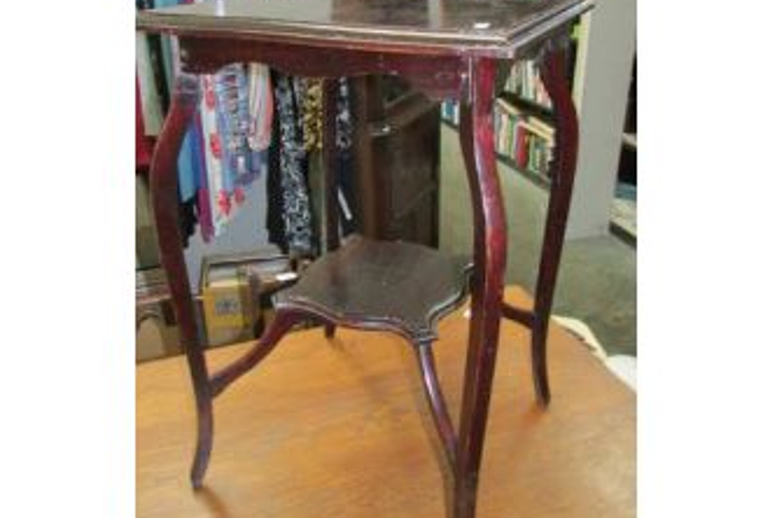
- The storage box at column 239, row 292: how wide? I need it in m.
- 0.34 metres
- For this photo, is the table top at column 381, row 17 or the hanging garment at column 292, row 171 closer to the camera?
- the table top
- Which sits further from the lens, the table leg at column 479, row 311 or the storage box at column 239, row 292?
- the storage box
